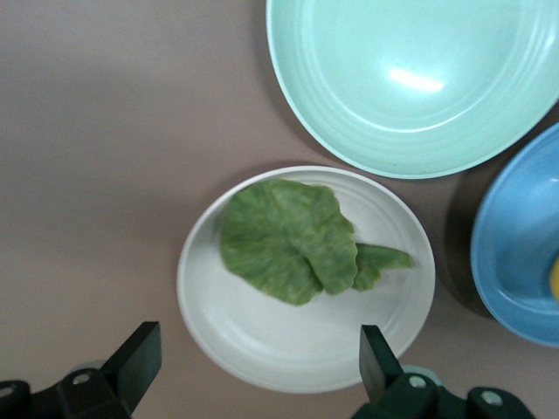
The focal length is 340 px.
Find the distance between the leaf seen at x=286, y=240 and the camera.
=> Roughly 25.8 centimetres.
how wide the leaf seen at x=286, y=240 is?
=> Around 10.1 centimetres, I'd say.
